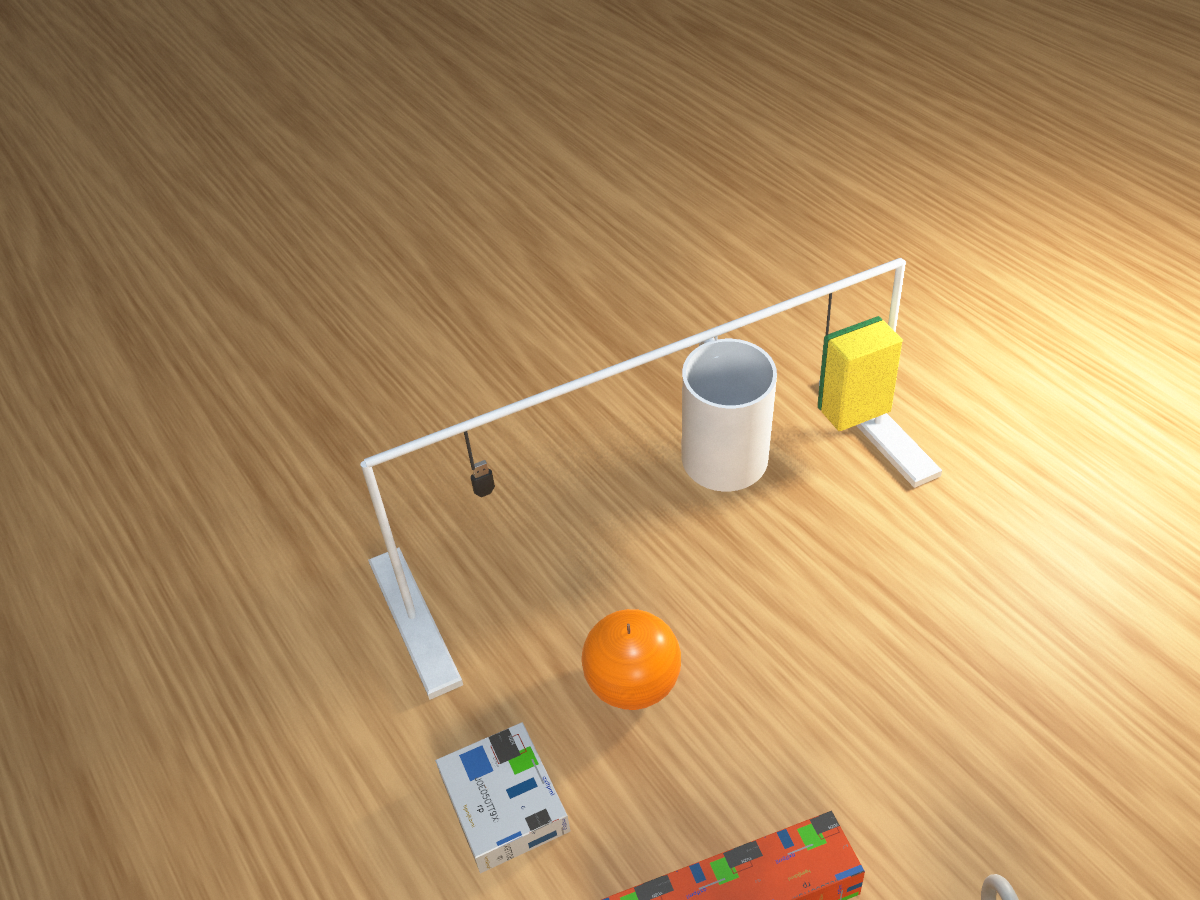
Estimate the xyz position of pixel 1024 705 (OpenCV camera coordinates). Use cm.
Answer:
(33.5, 20.2, 93.3)

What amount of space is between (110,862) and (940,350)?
0.897 m

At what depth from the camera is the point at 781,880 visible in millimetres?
810

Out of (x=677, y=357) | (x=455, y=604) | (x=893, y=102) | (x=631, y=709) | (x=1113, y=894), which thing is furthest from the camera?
(x=893, y=102)

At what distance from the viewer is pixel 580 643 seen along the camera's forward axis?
1003 mm

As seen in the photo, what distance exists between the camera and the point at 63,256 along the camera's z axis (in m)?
1.450

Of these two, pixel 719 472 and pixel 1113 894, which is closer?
pixel 1113 894

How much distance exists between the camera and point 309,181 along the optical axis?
1.529m

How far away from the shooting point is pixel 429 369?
125.9cm

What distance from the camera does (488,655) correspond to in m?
1.001

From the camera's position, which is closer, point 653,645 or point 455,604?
point 653,645

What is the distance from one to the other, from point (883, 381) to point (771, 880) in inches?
17.47

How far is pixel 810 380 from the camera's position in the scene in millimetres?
1207

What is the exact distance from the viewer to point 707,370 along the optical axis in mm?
986

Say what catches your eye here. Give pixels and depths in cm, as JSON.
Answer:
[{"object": "USB stick", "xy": [482, 479], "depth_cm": 94.6}, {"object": "sponge", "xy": [858, 373], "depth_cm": 101.8}]

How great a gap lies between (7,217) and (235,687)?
0.854 m

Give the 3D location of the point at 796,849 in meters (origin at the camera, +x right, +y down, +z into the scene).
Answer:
(0.137, 0.279, 0.824)

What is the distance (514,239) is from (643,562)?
1.697 feet
